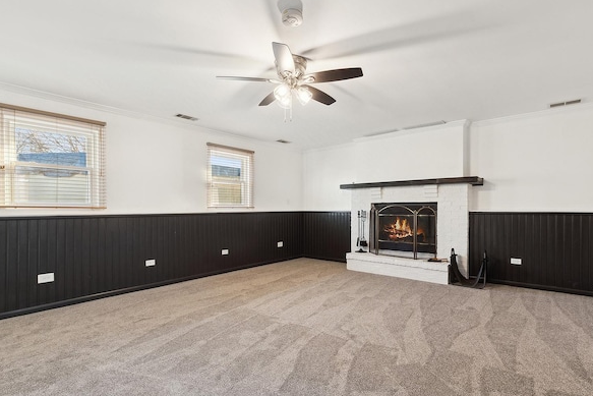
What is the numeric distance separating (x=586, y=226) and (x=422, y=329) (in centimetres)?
305

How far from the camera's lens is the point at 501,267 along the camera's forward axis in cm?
473

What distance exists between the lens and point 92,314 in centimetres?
361

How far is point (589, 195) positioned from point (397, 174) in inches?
105

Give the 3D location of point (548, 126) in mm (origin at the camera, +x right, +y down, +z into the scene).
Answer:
(3640, -1025, 4382)

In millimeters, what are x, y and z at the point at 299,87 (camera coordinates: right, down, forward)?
(33, -1049, 2954)

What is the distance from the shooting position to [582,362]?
234 cm

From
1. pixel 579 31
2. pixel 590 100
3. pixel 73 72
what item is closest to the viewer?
pixel 579 31

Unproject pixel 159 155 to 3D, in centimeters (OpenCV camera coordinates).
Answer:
(-213, -66, 492)

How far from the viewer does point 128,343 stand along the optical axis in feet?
9.17

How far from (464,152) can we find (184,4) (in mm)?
4470

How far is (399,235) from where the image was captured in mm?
5750

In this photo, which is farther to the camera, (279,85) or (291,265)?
(291,265)

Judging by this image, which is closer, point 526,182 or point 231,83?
point 231,83

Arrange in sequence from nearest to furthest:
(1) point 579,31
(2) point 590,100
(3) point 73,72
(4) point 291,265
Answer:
1. (1) point 579,31
2. (3) point 73,72
3. (2) point 590,100
4. (4) point 291,265

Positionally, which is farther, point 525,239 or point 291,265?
point 291,265

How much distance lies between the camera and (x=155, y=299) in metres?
4.13

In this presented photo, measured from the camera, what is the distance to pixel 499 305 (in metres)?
3.71

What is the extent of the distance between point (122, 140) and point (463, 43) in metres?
4.37

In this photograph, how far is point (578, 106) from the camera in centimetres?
412

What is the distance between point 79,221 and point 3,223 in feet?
2.33

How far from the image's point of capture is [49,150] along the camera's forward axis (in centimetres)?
391

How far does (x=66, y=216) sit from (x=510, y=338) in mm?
5084
